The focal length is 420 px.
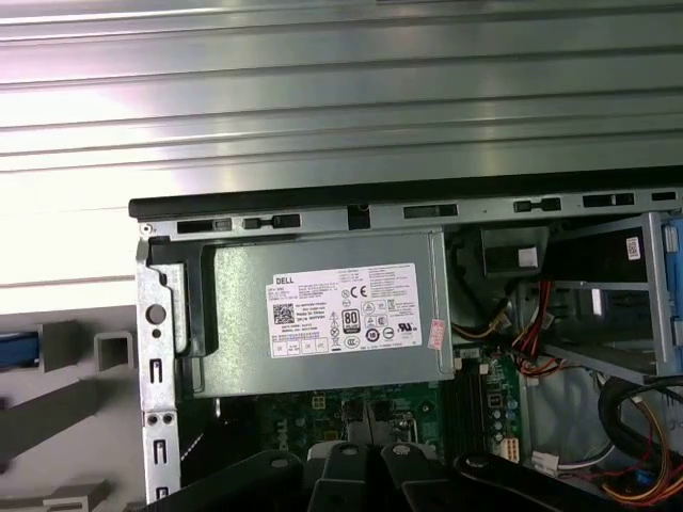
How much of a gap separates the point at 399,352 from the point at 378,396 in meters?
0.154

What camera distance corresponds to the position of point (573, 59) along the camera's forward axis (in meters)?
0.386

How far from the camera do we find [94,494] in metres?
0.340

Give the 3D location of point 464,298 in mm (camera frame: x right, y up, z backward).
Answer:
(107, -32, -365)

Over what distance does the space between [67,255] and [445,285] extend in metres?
0.332

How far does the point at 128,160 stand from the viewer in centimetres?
37.3

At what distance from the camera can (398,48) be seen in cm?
38.3

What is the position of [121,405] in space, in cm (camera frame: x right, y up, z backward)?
(-18.8, -12.4, -35.8)

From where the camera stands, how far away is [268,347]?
0.213 metres

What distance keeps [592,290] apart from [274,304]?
0.970ft

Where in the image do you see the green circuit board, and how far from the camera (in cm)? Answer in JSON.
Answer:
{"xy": [302, 420], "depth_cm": 34.4}

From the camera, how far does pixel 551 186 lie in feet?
0.688

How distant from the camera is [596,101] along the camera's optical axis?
15.15 inches

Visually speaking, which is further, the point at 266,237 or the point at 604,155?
the point at 604,155

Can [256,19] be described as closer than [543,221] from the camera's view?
No

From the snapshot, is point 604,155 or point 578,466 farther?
point 604,155

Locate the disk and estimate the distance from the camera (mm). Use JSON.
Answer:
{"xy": [16, 350], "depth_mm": 302}

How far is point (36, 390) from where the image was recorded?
1.163 feet

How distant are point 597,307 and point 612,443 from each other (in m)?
0.111
